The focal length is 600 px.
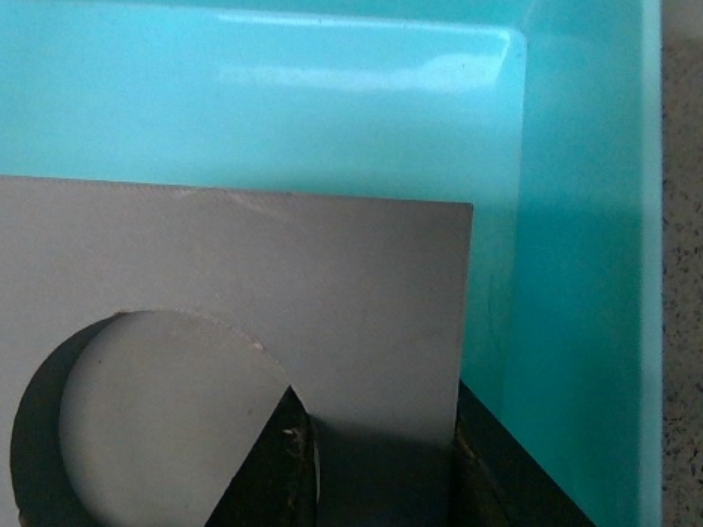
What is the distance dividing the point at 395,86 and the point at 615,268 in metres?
0.138

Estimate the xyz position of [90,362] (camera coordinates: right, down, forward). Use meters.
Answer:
(-0.044, 0.017, 0.098)

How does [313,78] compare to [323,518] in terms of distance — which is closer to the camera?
[323,518]

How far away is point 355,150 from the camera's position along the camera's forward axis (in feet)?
0.798

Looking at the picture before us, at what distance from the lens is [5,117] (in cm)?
25.5

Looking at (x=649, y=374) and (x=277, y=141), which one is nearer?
(x=649, y=374)

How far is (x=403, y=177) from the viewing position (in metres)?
0.240

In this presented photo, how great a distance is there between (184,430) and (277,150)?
16.3 centimetres

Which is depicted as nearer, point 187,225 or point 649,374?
point 187,225

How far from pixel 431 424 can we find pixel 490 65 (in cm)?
19.8

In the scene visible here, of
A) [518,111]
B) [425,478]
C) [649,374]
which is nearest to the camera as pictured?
[425,478]

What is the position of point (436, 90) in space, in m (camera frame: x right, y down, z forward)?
(0.035, -0.071, 0.248)

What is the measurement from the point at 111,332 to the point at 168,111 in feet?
0.577

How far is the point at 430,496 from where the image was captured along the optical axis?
88mm

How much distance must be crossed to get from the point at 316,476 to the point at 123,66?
0.749ft

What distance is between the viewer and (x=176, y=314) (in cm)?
9.8

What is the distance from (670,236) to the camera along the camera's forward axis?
0.231 m

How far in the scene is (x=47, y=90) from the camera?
257 mm

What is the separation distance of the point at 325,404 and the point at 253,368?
0.054 feet

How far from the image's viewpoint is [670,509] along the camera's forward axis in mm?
207

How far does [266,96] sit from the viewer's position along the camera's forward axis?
25.1cm

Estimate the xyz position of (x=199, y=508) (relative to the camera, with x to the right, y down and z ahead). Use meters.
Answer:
(-0.026, 0.042, 0.100)

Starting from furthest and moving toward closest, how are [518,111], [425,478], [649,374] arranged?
[518,111], [649,374], [425,478]
